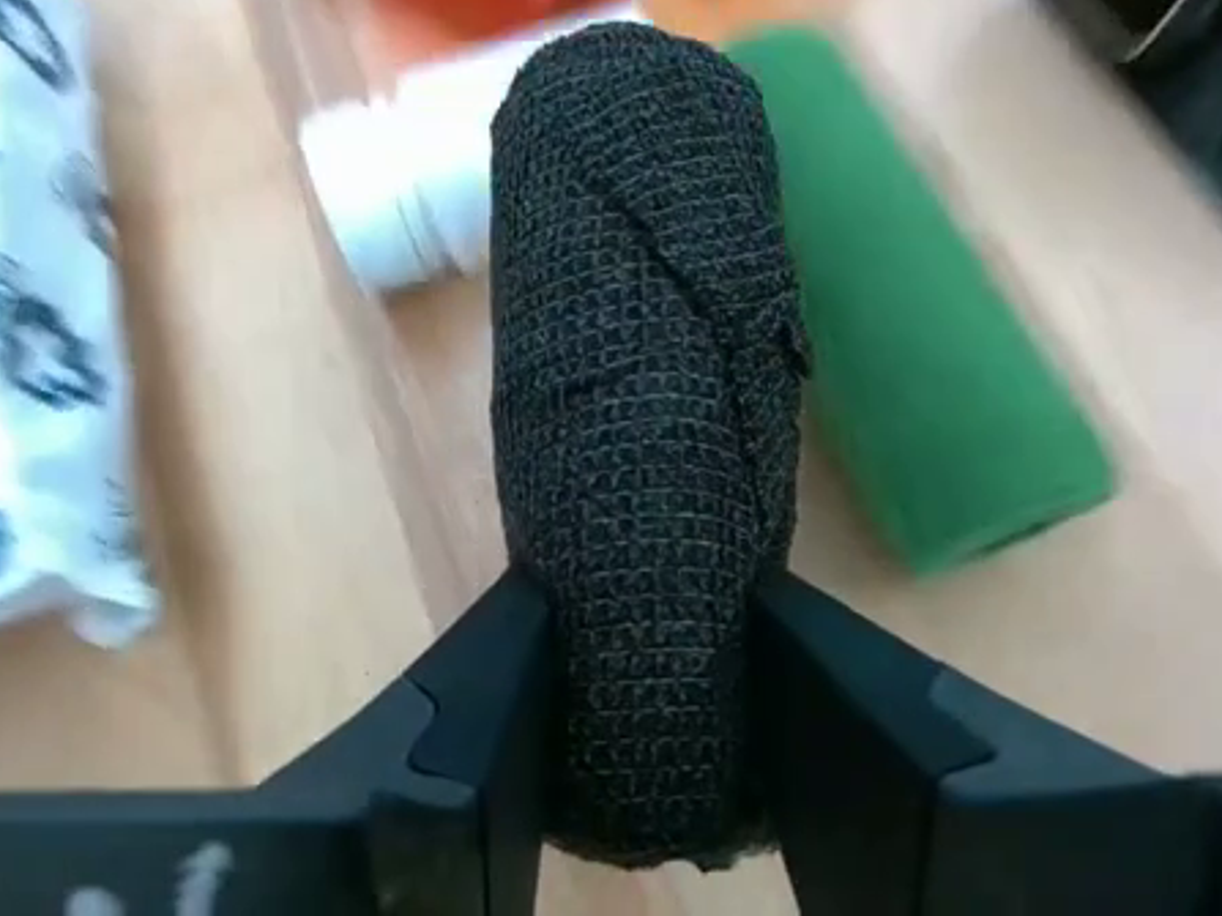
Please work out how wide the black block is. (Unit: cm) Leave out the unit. 3.6
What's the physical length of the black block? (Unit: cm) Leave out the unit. 9.9
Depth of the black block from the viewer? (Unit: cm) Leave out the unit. 9.8
